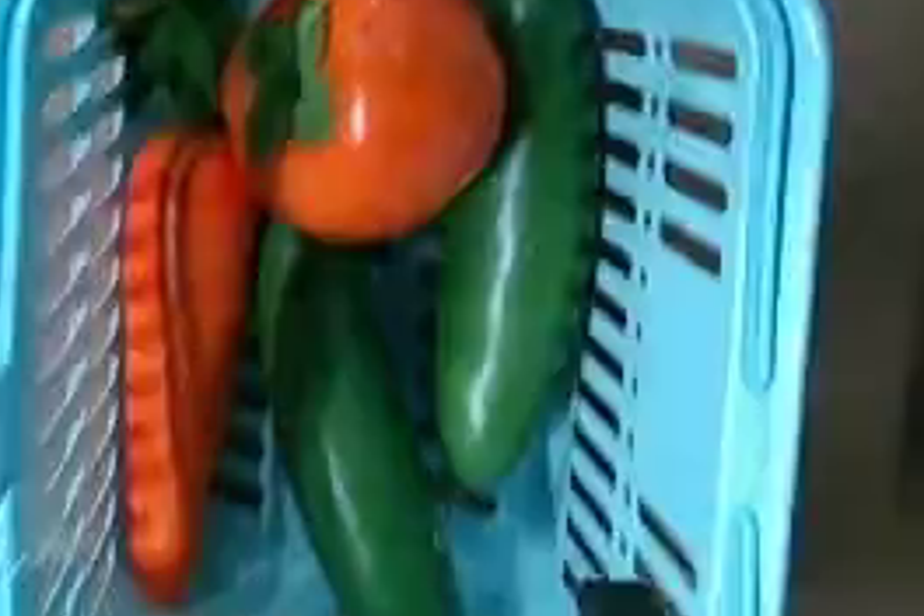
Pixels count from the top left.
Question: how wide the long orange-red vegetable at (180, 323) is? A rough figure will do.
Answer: ~4 centimetres

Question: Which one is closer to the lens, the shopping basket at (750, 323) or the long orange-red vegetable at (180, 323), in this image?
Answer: The shopping basket

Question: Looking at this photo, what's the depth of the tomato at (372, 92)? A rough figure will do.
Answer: ~38 centimetres

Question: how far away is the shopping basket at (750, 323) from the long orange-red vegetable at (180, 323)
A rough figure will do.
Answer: ~18 centimetres

